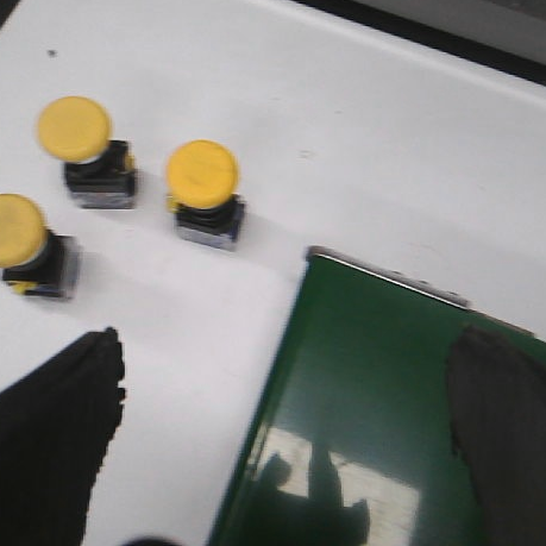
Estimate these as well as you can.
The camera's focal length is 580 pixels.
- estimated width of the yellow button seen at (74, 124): 3.6 cm
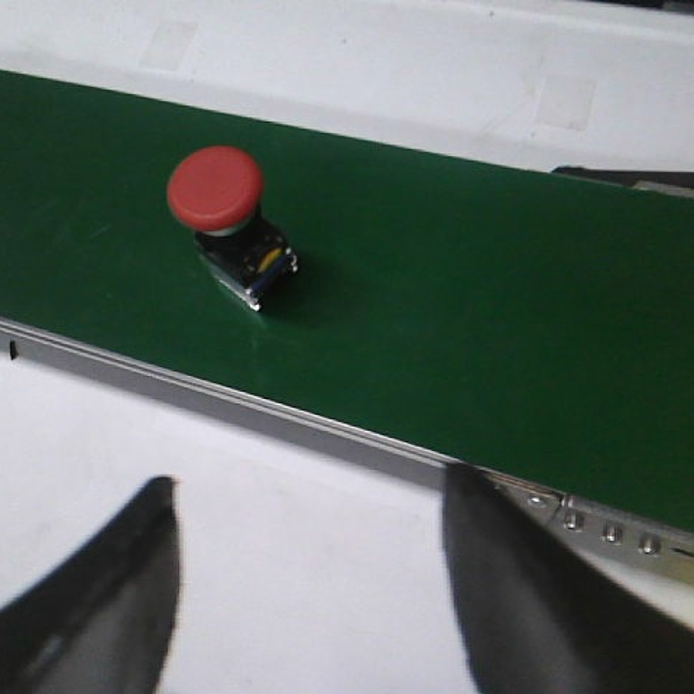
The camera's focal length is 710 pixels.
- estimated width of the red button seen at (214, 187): 3.8 cm
